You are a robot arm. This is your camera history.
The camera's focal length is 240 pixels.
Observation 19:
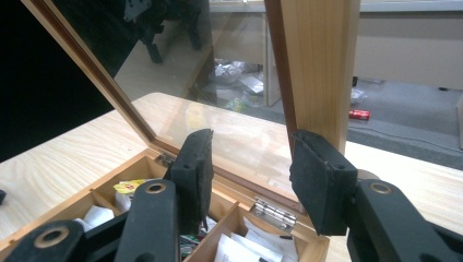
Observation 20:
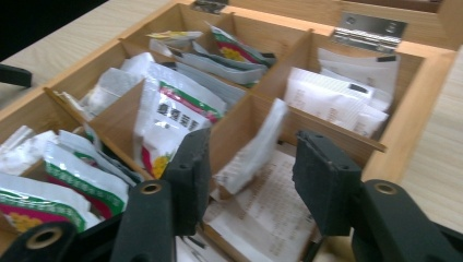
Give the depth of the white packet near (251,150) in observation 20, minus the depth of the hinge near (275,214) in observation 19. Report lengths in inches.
-3.7 inches
